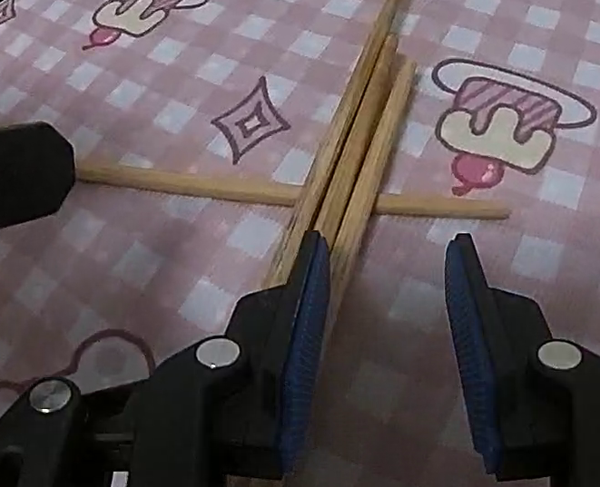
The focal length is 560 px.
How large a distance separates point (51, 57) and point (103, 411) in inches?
6.70

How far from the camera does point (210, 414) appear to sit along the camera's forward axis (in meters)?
0.076

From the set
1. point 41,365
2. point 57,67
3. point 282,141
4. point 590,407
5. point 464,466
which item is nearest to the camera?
point 590,407

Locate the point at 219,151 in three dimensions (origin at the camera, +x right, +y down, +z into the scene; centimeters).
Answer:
(-2.5, -2.7, 16.9)

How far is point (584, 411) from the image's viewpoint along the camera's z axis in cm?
6.7

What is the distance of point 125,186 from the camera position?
6.55 inches

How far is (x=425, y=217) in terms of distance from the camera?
149 mm

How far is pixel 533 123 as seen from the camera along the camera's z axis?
6.21 inches

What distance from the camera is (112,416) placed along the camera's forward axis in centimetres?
7.9

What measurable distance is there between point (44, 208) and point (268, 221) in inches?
2.60

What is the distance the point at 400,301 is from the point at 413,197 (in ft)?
0.098

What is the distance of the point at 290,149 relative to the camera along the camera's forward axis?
0.165 meters

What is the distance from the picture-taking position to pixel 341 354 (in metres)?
0.134

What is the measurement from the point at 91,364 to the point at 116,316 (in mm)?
15

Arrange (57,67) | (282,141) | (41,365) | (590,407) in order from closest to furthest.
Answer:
(590,407) → (41,365) → (282,141) → (57,67)

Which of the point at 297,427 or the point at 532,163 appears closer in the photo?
the point at 297,427

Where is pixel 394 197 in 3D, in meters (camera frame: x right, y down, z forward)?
(0.025, -0.012, 0.150)

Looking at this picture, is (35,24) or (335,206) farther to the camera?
(35,24)

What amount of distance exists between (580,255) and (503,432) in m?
0.082

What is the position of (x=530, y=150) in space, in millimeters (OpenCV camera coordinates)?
(68, -26, 154)

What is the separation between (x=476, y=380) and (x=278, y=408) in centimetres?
3.1

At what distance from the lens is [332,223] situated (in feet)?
0.481

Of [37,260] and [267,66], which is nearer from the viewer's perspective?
[37,260]
